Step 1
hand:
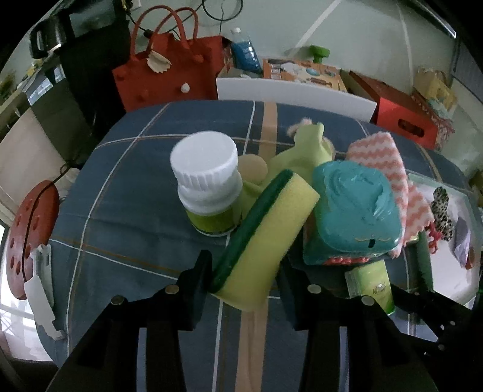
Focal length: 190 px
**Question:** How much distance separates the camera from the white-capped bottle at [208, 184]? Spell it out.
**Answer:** thirteen centimetres

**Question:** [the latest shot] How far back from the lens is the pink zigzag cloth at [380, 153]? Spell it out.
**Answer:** eighteen centimetres

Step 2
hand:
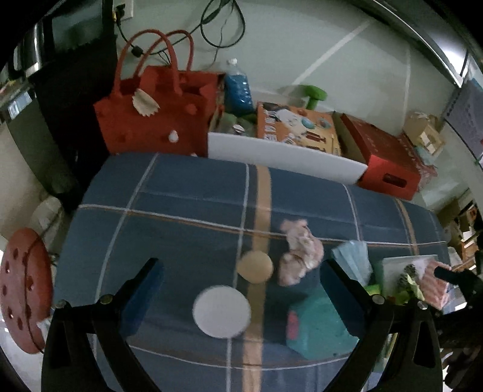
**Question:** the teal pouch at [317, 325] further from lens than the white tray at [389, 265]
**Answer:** nope

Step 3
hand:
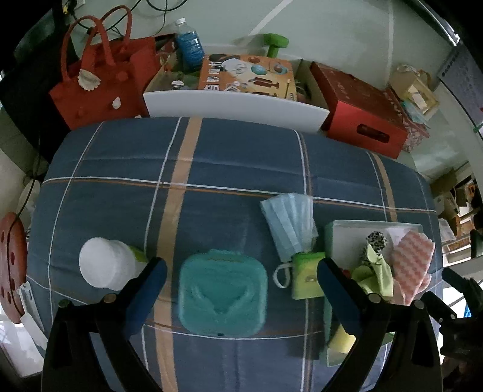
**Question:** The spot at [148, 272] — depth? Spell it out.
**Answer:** nine centimetres

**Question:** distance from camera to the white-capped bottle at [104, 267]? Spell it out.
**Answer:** thirteen centimetres

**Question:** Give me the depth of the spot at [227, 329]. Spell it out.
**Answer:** fourteen centimetres

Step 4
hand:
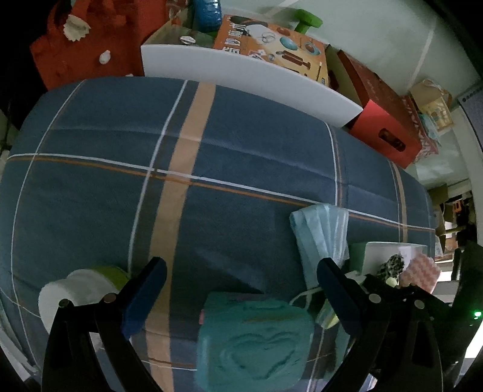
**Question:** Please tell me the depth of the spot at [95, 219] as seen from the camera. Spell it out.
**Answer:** fifteen centimetres

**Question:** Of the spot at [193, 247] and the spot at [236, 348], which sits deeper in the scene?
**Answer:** the spot at [193, 247]

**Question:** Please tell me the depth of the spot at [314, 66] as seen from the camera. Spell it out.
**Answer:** twenty-seven centimetres

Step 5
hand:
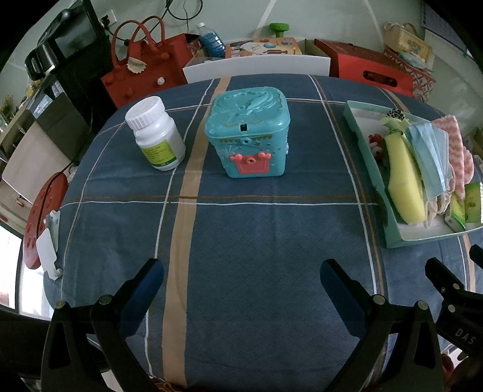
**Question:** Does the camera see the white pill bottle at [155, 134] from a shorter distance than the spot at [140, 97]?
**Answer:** yep

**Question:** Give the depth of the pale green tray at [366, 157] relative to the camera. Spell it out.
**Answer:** nineteen centimetres

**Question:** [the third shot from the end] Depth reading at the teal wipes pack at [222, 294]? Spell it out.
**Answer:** fifteen centimetres

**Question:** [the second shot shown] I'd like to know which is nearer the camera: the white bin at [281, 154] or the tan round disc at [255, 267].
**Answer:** the tan round disc

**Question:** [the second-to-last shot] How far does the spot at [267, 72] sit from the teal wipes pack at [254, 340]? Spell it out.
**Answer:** thirty-two centimetres

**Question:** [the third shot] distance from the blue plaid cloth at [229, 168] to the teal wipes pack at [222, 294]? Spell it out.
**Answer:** twenty centimetres

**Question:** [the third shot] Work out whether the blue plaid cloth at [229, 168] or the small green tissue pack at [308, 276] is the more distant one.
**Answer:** the blue plaid cloth

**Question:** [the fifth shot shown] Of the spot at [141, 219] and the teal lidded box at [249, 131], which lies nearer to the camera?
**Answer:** the teal lidded box at [249, 131]

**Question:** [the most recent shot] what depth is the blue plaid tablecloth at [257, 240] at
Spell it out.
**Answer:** nineteen centimetres

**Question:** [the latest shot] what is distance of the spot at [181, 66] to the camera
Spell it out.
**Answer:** forty centimetres

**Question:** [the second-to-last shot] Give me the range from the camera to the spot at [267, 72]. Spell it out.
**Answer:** twenty-three centimetres

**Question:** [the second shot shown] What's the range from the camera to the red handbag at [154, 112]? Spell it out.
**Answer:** thirty-four centimetres

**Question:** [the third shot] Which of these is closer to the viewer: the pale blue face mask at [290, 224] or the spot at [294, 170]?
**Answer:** the pale blue face mask at [290, 224]

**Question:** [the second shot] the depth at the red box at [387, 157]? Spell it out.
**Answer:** forty-five centimetres

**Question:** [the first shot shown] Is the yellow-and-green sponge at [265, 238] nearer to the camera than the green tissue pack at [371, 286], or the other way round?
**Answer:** the yellow-and-green sponge

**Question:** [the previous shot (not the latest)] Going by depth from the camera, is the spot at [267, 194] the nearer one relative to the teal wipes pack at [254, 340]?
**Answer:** nope

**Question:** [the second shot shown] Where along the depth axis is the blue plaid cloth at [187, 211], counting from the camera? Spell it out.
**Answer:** thirty centimetres

